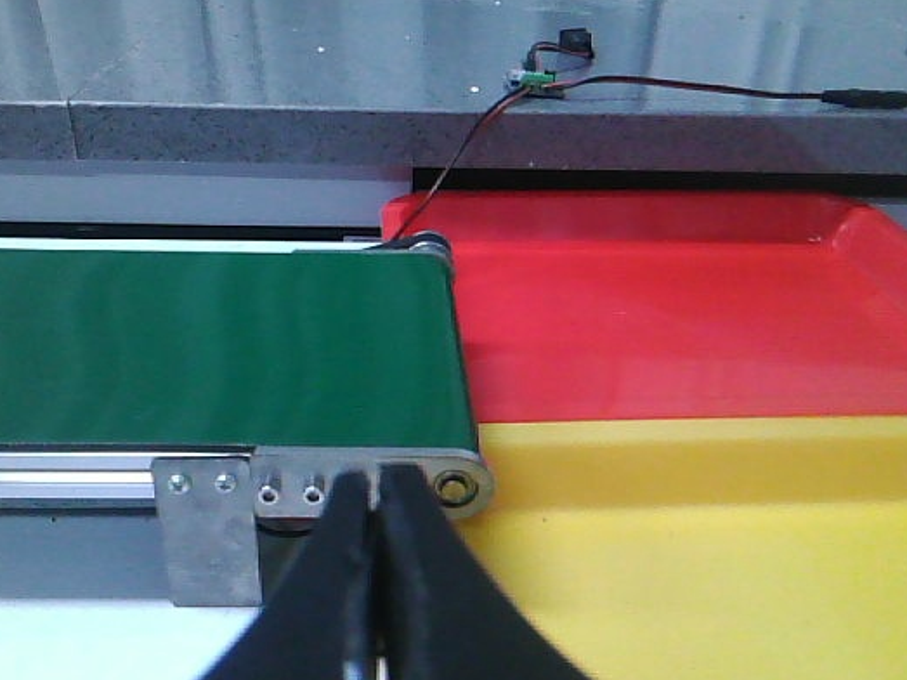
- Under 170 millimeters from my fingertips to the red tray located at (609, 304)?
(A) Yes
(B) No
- B
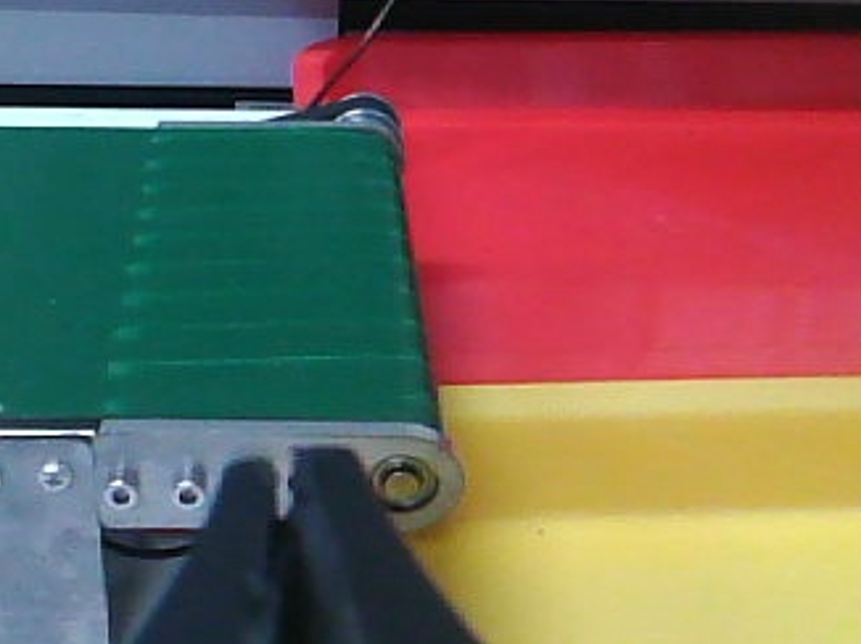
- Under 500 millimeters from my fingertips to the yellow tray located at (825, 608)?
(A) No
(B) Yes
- B
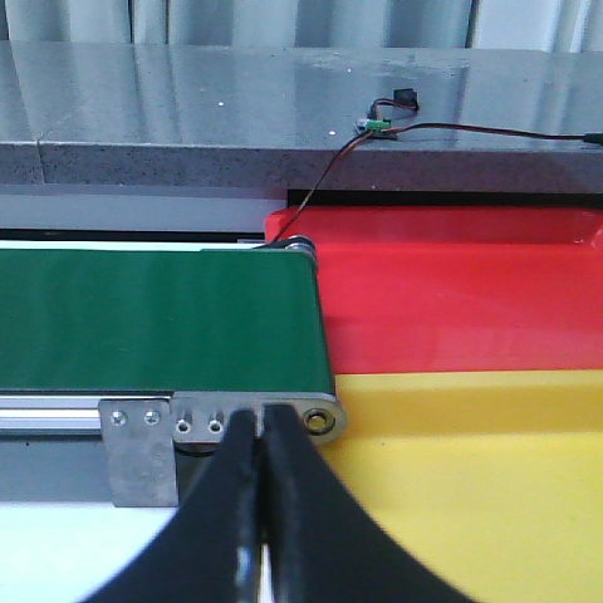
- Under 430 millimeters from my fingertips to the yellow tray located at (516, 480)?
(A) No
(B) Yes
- B
